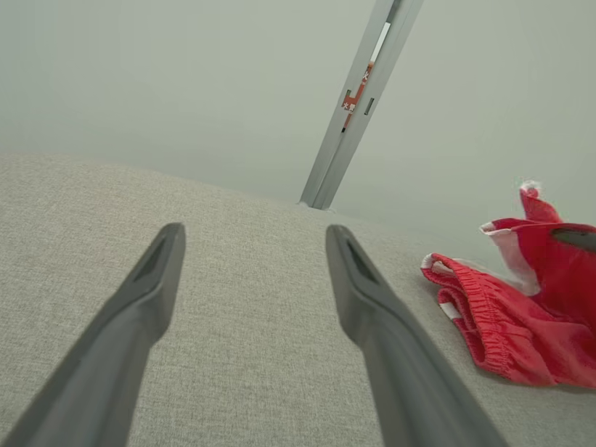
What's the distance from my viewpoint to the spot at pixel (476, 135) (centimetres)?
That's 81cm.
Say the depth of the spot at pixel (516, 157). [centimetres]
That's 85cm.
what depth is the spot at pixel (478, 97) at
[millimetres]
The spot at pixel (478, 97) sits about 768mm away.
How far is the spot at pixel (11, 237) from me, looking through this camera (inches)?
It's roughly 10in from the lens.
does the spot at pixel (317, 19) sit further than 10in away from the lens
yep
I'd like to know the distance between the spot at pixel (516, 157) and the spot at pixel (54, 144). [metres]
The distance is about 1.01m.
